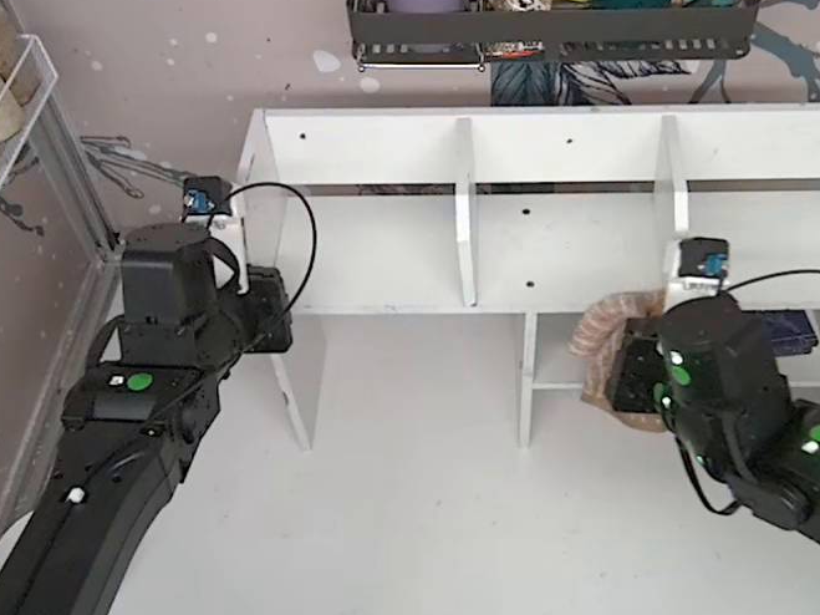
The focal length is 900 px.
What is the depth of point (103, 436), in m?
0.55
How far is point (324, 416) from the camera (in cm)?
105.1
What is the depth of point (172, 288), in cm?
59.8
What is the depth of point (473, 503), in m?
0.97
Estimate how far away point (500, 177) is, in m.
0.88
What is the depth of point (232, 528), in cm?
95.6
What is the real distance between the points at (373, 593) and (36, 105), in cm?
59.6
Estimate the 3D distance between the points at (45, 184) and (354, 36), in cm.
51.7
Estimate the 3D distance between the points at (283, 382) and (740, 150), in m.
0.51
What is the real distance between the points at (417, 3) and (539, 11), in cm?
11.6
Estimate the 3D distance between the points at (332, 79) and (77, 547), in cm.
75.8
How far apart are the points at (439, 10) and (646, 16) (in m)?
0.20
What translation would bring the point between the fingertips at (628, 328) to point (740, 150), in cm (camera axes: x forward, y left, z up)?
6.0, -11.6, 16.9
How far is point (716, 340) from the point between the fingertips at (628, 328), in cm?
23.1
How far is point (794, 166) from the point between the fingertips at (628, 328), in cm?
24.4
